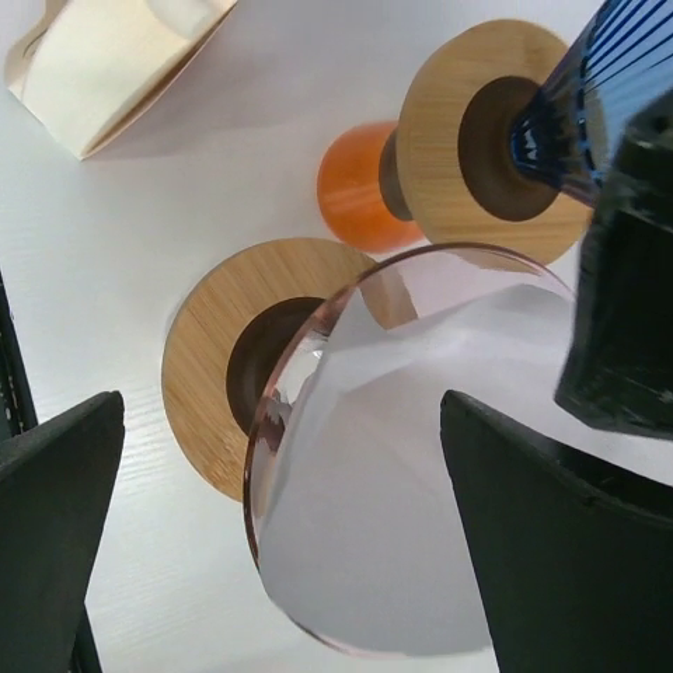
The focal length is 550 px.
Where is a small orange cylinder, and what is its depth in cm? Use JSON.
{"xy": [359, 195], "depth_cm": 33.6}
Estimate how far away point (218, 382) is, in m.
0.225
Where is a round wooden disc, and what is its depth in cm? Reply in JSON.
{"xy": [494, 49], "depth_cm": 25.3}
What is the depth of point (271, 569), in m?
0.129
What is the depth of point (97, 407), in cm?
12.9
